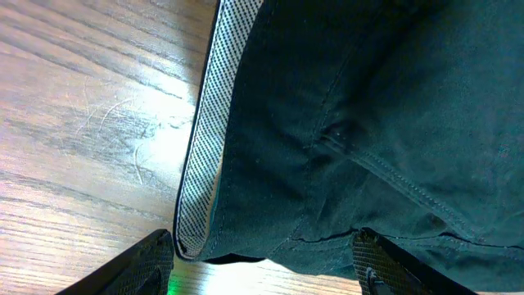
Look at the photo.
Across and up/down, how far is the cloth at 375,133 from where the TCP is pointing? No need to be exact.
You'd go 60 mm to the right and 17 mm up.
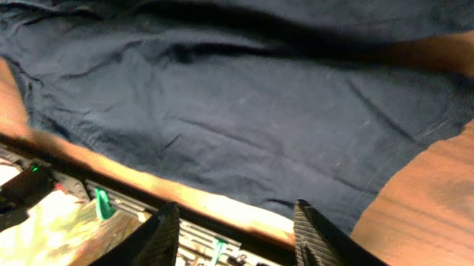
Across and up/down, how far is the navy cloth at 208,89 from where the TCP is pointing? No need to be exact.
You'd go 27 mm to the left and 10 mm up.
